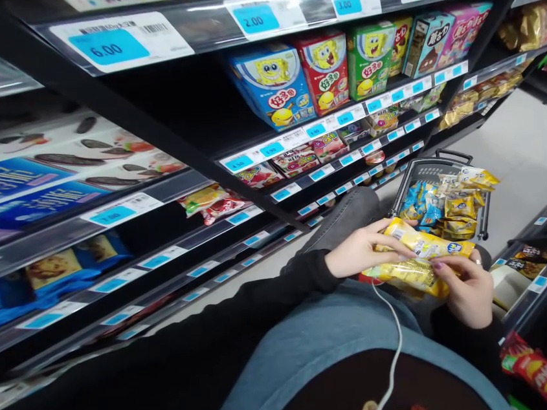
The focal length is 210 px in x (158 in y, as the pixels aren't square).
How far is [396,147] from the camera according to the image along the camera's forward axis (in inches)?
31.33

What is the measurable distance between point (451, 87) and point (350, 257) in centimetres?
82.3

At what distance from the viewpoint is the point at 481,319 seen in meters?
0.17

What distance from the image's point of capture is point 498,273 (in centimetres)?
65.1

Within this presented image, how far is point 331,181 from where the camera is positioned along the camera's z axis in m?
0.81

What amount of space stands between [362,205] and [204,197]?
1.210 feet

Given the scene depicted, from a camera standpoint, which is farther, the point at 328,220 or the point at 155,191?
the point at 328,220

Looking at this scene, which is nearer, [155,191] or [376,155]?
[155,191]

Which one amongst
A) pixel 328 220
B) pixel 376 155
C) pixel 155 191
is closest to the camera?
pixel 155 191

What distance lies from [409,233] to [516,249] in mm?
1109

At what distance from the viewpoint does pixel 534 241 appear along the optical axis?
635mm

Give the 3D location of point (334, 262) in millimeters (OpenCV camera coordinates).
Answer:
(67, 92, 252)

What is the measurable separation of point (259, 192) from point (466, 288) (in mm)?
524

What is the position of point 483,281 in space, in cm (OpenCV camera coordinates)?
(23.1, 12.7, 17.4)

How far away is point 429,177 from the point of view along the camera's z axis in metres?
0.80

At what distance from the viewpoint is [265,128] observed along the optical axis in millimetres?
421

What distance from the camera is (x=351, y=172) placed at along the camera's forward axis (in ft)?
2.73

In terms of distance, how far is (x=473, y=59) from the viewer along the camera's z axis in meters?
0.39

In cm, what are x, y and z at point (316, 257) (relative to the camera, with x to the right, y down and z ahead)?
(4.9, 8.6, 26.7)

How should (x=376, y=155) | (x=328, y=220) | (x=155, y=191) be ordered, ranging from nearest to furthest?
1. (x=155, y=191)
2. (x=328, y=220)
3. (x=376, y=155)

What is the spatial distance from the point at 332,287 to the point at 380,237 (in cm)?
9.5

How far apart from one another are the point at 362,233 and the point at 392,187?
964 mm
